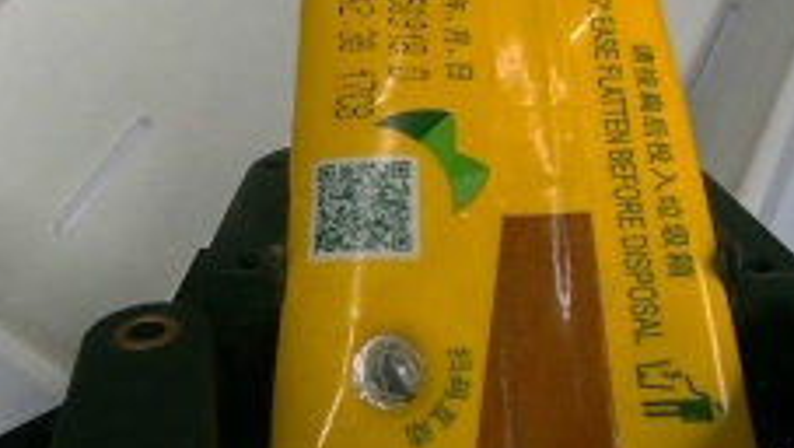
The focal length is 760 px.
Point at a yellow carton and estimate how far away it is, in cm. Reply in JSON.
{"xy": [508, 386], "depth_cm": 6.7}
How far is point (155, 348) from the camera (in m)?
0.067
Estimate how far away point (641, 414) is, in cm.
6.7
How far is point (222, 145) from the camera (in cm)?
19.6
